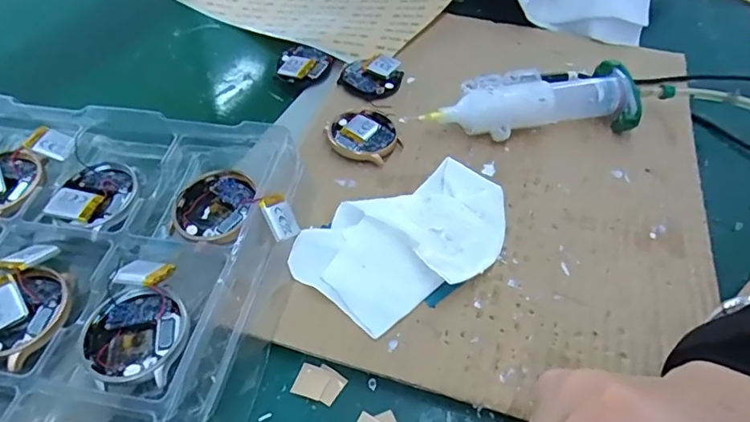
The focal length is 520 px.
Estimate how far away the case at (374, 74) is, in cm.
37.8
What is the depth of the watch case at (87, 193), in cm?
27.5
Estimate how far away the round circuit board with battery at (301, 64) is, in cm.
39.9
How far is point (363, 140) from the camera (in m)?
0.331
